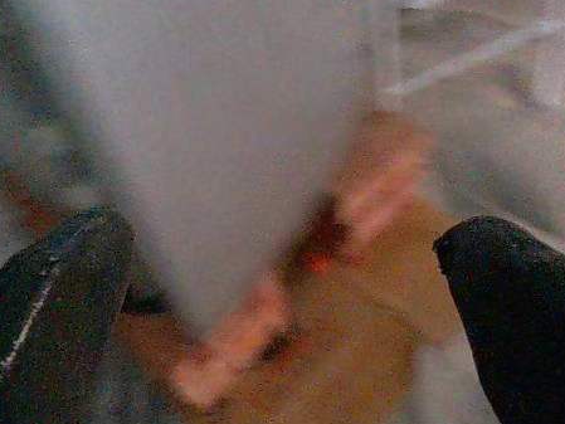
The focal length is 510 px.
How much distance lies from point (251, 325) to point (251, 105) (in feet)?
1.15

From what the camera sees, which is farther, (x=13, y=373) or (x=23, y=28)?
(x=23, y=28)

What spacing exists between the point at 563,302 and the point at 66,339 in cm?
7.0

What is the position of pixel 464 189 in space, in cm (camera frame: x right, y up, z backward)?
(35.4, 4.4, -101.8)

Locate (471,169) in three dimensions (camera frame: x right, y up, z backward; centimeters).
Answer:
(37.7, 8.6, -104.8)

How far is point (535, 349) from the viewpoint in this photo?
7.6 centimetres

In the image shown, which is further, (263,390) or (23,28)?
(263,390)

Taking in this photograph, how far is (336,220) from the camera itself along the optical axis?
822 millimetres

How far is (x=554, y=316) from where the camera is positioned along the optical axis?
0.07 meters

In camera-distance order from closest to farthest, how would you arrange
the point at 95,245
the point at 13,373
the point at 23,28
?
the point at 13,373 → the point at 95,245 → the point at 23,28

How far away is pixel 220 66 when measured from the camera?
496mm

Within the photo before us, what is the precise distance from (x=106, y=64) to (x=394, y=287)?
0.66 m

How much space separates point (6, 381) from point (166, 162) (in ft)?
1.49

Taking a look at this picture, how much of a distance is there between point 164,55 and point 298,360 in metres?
0.57

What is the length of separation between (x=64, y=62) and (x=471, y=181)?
85.0 cm

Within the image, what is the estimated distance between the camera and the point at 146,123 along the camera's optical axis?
456 millimetres

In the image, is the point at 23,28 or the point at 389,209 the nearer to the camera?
the point at 23,28

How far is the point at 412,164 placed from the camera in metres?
0.89

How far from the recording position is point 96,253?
0.08 metres

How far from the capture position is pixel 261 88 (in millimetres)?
560

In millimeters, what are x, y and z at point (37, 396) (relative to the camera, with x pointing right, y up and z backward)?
(-32, -24, -64)

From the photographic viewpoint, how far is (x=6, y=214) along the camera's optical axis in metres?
0.95

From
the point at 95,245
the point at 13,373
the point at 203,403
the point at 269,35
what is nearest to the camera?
the point at 13,373
